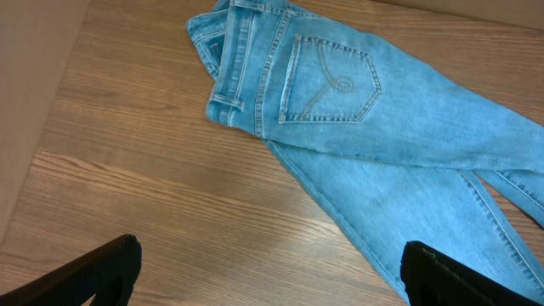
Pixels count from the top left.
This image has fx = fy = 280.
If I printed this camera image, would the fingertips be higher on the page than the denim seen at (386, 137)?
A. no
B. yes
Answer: A.
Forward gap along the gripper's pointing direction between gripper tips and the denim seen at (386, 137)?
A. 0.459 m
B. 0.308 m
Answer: B.
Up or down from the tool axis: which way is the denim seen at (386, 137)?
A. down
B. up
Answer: A.
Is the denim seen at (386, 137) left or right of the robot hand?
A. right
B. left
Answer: A.
